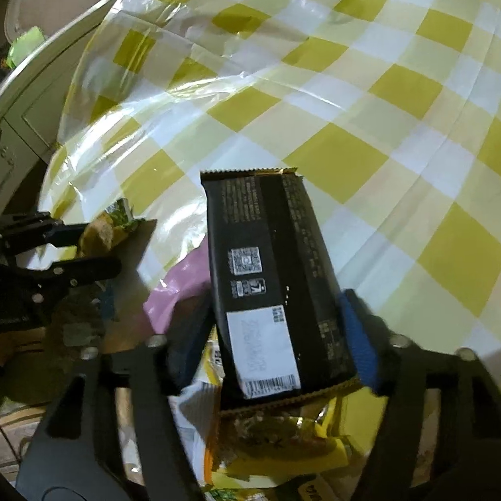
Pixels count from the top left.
Prompt: How wide is the black wrapper, so I know how far to open the claw?
(A) 2in
(B) 4in
Response: A

